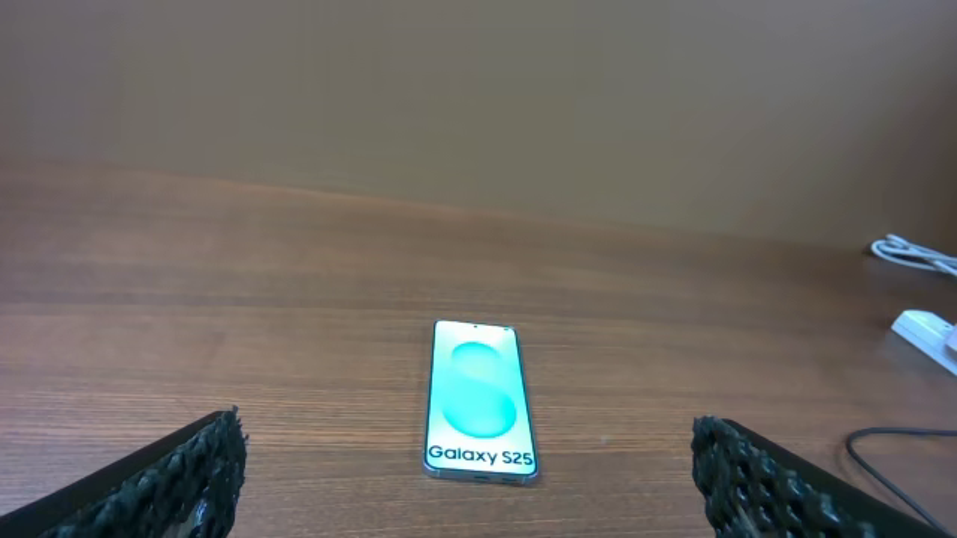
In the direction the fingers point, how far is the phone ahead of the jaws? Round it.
16cm
